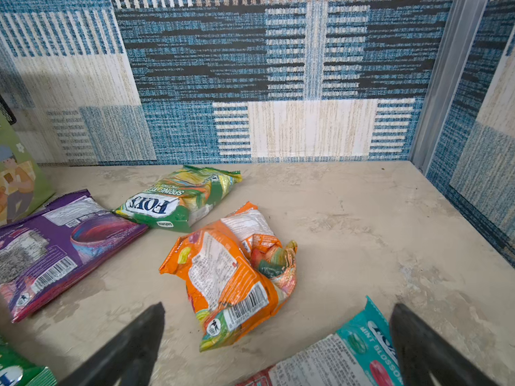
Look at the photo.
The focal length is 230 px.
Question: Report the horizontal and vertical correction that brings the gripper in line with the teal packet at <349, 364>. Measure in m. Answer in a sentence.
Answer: Pointing the fingers straight at the teal packet at <349, 364> calls for a shift of 0.052 metres to the right and 0.086 metres down.

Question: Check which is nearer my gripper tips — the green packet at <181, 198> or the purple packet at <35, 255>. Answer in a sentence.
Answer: When the green packet at <181, 198> and the purple packet at <35, 255> are compared by distance to the fingertips, the closer is the green packet.

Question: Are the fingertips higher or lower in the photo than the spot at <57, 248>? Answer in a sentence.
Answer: The fingertips are lower in the photo.

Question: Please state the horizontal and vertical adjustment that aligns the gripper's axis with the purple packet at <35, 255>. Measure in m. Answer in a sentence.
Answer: The gripper should go 0.258 metres to the left and 0.084 metres down.

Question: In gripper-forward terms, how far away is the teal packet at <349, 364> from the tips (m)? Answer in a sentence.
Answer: Projected onto the approach axis, the distance from the fingertips to the teal packet at <349, 364> comes to 0.029 metres.

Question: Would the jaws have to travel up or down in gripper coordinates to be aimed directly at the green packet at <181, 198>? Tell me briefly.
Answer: Shift down.

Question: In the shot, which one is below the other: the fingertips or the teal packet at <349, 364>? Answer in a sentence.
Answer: In the shot, the teal packet at <349, 364> is below the fingertips.

